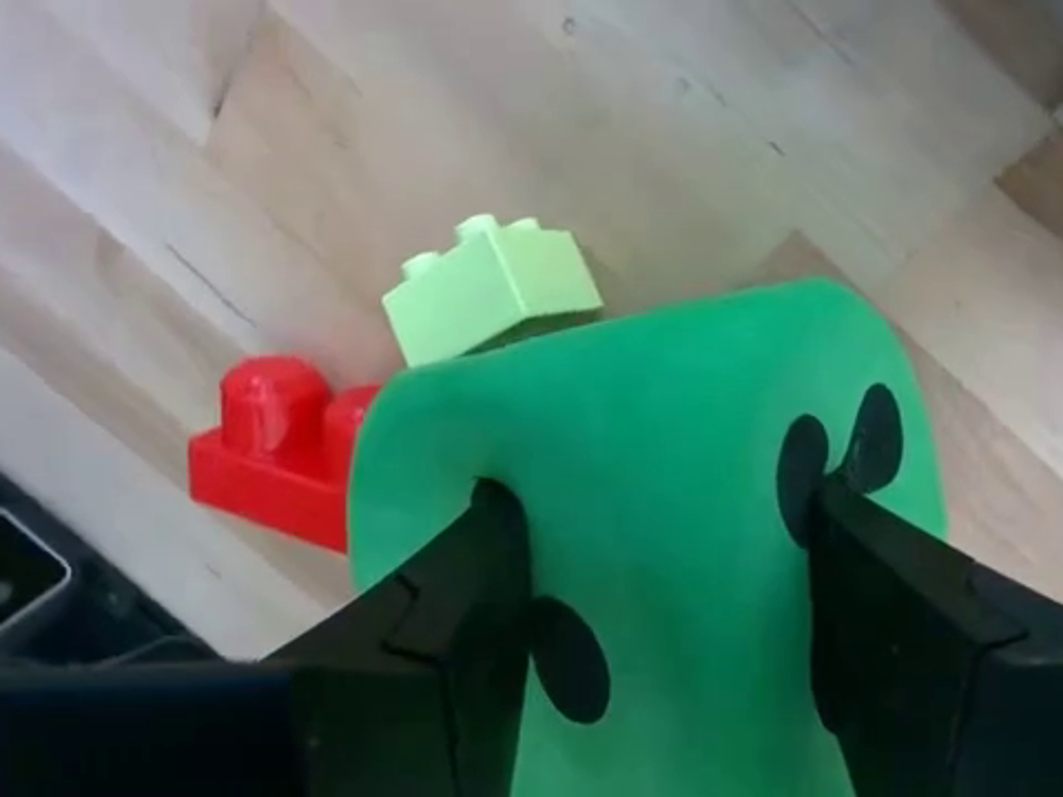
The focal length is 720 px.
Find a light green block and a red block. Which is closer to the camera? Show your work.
Light green block: pixel (492, 282), depth ~ 11.9 cm
Red block: pixel (275, 452), depth ~ 16.2 cm
Comparison: 11.9 < 16.2
Closer to the camera: light green block
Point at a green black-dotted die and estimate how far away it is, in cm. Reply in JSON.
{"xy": [656, 463], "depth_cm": 8.2}
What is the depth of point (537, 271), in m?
0.125
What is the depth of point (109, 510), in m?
0.215
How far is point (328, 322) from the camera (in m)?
0.162
